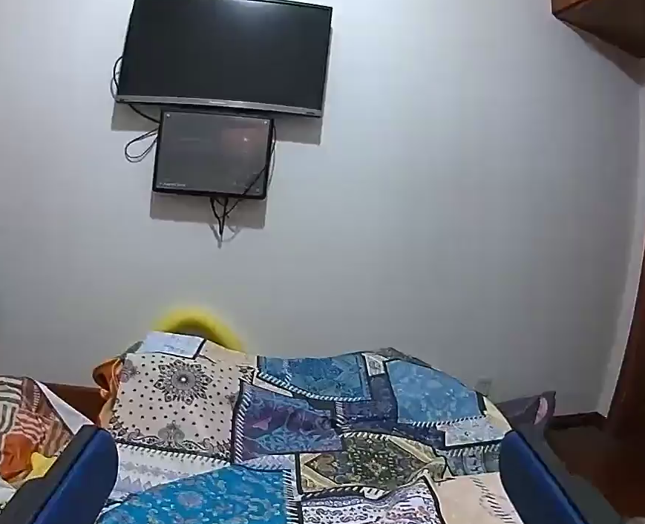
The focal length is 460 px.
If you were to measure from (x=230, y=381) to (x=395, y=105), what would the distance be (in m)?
1.274

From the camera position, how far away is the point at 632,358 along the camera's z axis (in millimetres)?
1910

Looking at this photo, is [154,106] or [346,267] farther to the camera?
[346,267]

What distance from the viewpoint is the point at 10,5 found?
131.9cm

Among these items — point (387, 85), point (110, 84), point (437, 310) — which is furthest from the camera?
point (437, 310)

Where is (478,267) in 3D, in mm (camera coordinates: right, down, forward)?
(651, 16, 1834)

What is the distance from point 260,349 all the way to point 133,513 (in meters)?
1.294

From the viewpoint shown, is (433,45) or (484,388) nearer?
(433,45)

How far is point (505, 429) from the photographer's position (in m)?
0.841

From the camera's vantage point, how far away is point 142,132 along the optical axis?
151.5cm

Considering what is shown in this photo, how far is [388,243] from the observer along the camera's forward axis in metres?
1.741

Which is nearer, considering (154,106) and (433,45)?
(154,106)

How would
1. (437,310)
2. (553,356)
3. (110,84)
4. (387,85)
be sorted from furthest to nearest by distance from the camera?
1. (553,356)
2. (437,310)
3. (387,85)
4. (110,84)

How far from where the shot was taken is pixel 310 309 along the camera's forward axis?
67.57 inches

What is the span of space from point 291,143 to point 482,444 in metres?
1.227

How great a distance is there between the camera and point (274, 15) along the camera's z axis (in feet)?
4.876

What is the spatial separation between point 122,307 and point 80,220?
364mm

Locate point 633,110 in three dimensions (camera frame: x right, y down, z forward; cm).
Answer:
(165.6, -84.2, 193.1)

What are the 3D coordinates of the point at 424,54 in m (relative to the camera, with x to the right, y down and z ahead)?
(0.411, -0.842, 1.681)

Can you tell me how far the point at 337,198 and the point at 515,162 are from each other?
80.8 centimetres

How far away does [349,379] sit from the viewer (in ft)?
3.346

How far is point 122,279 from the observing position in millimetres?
1562

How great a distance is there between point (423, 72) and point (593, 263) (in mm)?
1222
